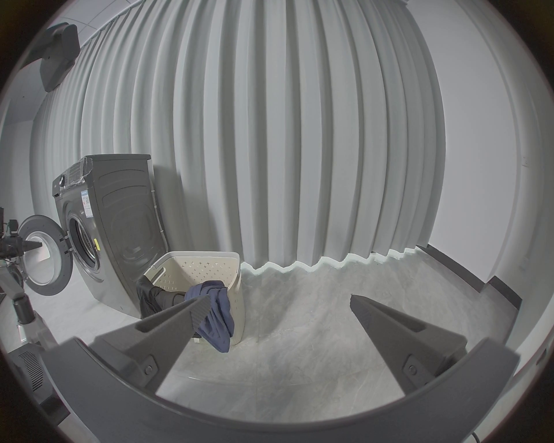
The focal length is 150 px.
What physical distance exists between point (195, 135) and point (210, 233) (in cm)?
65.9

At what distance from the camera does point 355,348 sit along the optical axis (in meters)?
0.485

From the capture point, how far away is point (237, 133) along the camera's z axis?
79.0 centimetres

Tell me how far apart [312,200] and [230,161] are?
1.818 feet

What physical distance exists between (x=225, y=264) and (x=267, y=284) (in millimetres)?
390

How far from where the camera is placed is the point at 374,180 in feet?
2.928

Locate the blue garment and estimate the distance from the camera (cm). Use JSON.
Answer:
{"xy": [216, 317], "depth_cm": 37.2}

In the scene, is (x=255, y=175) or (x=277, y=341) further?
(x=255, y=175)

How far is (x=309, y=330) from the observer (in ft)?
1.979

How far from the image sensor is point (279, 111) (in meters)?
0.737

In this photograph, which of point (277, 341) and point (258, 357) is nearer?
point (258, 357)

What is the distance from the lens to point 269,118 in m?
0.778

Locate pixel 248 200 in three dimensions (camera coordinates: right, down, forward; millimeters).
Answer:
(-177, -127, 893)

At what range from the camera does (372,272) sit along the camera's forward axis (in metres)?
0.972

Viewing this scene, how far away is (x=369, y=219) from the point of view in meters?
0.997

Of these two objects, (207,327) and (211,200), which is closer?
(207,327)

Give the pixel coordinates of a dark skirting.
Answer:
(462, 272)

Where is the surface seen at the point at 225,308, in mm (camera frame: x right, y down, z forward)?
(-155, 261, 392)

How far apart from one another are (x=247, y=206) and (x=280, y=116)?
56.8 cm
